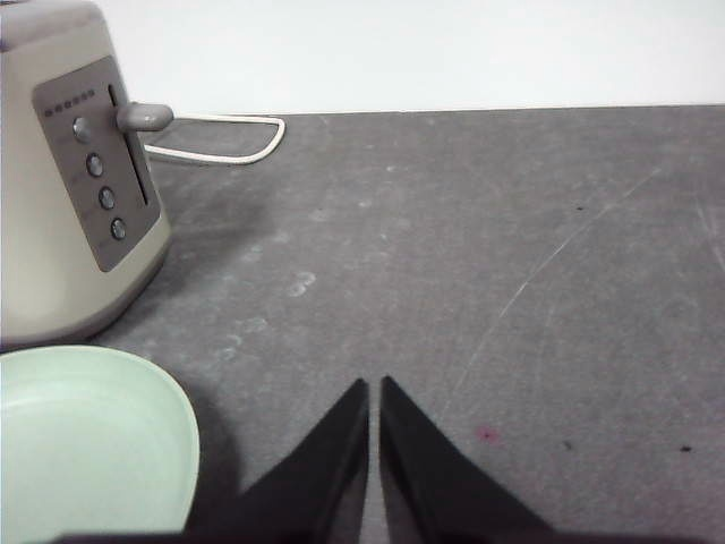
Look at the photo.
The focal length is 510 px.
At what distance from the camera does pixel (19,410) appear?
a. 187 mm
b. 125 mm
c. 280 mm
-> c
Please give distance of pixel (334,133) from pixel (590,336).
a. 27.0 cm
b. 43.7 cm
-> b
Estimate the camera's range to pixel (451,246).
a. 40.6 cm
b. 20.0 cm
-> a
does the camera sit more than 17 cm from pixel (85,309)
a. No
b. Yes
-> b
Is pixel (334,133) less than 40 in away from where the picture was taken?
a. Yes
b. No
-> a
